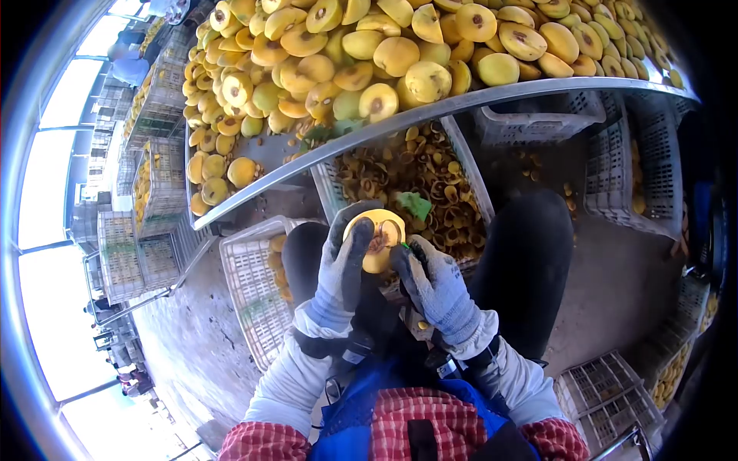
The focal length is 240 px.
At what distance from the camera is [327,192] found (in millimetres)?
566

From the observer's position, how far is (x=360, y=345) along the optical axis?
269 mm

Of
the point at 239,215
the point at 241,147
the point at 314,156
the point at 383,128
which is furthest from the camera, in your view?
the point at 239,215

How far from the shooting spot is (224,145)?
19.23 inches

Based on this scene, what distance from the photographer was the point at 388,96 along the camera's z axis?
0.30 m

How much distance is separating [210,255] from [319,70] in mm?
1343

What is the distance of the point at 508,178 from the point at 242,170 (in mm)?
729

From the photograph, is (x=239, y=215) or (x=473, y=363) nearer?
(x=473, y=363)

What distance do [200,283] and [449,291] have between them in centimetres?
162.9

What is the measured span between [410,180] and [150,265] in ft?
4.81

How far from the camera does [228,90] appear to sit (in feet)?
1.14

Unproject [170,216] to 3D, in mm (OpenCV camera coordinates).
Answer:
(-1070, -121, 952)

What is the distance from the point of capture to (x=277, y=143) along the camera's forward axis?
443mm

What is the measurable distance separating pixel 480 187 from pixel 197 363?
2515 mm

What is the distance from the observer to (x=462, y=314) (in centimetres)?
24.0

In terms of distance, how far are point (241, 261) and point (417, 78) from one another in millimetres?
829

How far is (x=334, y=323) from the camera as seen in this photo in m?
0.27

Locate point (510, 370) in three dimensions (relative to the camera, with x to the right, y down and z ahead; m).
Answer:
(0.186, 0.171, 0.228)

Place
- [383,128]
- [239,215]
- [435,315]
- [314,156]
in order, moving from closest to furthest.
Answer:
[435,315]
[383,128]
[314,156]
[239,215]

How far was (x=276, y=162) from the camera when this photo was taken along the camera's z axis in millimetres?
451

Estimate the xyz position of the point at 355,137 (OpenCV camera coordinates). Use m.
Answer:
(-0.016, -0.147, 0.323)
